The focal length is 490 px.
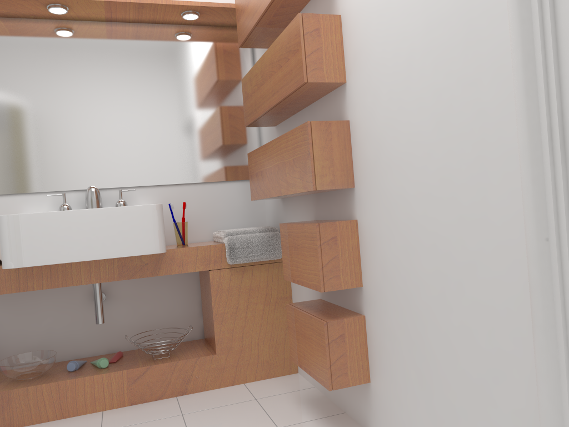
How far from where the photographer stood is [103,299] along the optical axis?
248cm

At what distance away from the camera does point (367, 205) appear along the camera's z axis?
171 cm

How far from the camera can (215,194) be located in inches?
110

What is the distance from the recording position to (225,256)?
8.05 ft

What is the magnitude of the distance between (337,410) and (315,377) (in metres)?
0.30

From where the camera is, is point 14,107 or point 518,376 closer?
point 518,376

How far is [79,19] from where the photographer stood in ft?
8.40

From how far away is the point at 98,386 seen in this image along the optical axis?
2.25 metres

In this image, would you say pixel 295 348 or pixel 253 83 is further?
pixel 253 83

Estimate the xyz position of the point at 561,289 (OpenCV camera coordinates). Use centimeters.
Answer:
(53, 14, 94)

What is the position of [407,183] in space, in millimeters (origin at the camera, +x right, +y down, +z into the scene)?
(365, -90, 1462)

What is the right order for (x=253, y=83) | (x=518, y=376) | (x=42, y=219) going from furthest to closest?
(x=253, y=83)
(x=42, y=219)
(x=518, y=376)

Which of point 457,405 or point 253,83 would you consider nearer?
point 457,405

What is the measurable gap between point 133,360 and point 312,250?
4.02 feet

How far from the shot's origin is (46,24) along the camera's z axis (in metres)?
2.53

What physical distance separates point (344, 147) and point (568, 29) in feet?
3.06

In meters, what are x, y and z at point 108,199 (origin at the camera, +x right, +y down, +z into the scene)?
(-0.94, -0.08, 2.62)

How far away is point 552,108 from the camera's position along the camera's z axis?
934mm

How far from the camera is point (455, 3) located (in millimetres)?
1201

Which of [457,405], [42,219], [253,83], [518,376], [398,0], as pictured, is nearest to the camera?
[518,376]

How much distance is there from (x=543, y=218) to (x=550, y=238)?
40 mm

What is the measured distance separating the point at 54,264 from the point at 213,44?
1.47 m

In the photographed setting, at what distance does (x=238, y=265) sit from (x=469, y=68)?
1581 millimetres
